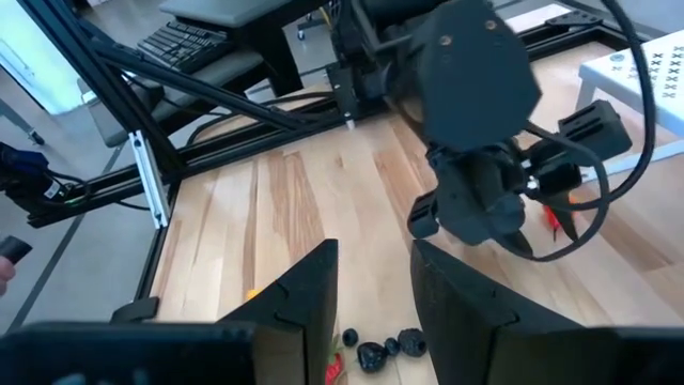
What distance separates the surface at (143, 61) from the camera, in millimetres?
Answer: 469 millimetres
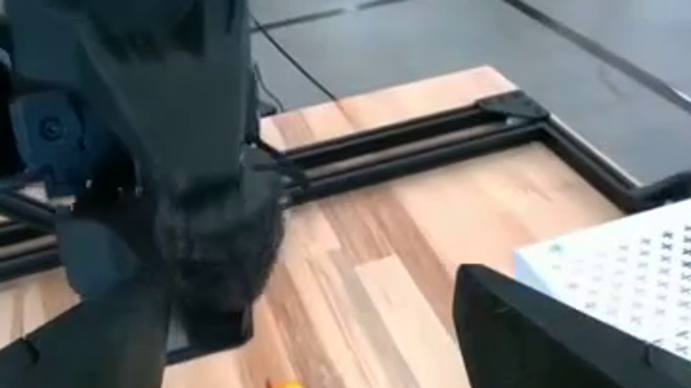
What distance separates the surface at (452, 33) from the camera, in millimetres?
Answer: 2812 millimetres
